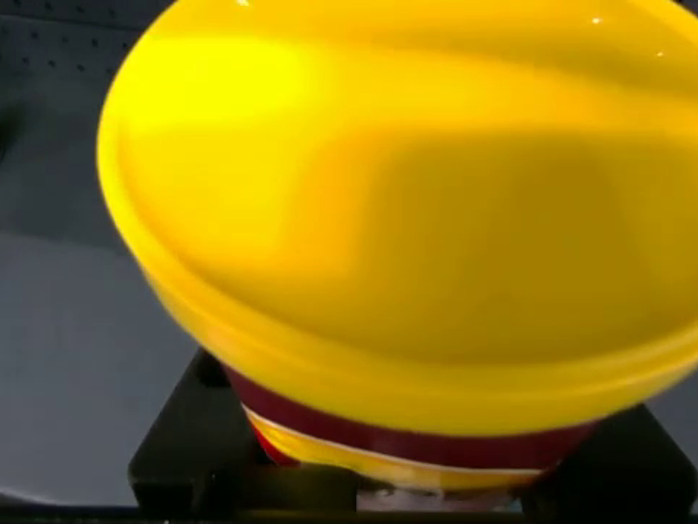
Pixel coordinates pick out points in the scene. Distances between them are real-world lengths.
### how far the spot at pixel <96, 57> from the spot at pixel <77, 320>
About 21.9 cm

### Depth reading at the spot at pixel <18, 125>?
About 35.1 cm

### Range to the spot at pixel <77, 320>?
About 26.3 cm

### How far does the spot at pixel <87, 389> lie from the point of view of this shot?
About 24.0 cm

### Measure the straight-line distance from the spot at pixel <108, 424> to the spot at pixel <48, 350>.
About 5.8 cm

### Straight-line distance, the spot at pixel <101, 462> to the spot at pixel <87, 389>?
About 3.9 cm

